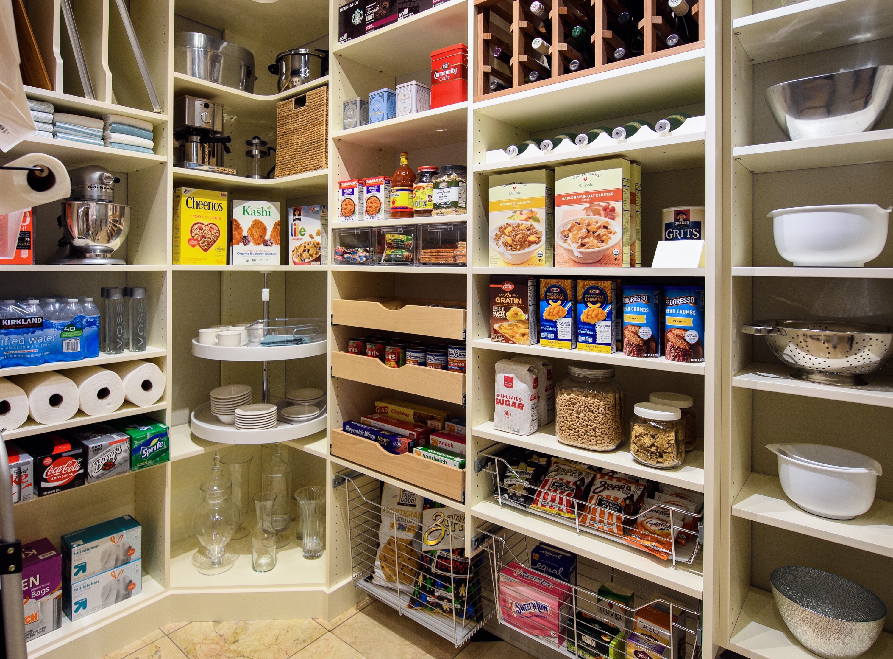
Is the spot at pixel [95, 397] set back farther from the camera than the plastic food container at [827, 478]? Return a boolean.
true
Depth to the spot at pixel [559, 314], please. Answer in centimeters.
182.3 cm
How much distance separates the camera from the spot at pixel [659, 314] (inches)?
66.5 in
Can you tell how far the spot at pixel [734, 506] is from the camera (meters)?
1.587 m
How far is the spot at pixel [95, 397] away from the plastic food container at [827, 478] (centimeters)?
216.1 cm
